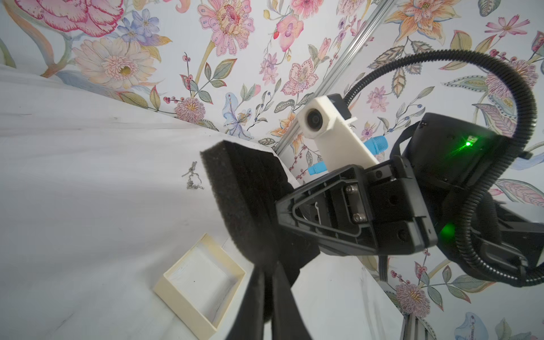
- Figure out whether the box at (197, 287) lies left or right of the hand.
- left
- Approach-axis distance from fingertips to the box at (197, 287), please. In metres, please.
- 0.099 m
